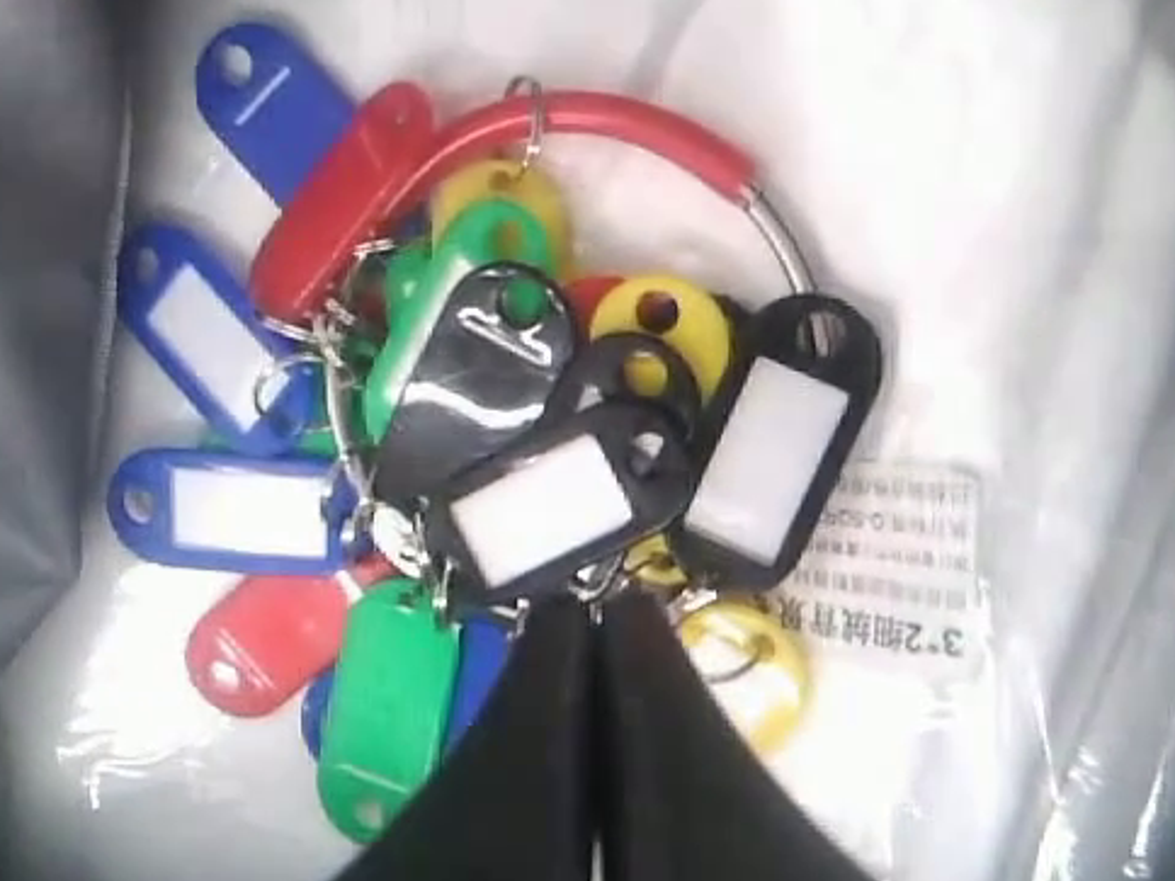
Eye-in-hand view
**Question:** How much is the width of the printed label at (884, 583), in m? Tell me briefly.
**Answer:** The width of the printed label at (884, 583) is 0.025 meters.

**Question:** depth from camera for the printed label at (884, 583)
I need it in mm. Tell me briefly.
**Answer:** From the viewpoint of this photo, the printed label at (884, 583) is 182 millimeters away.

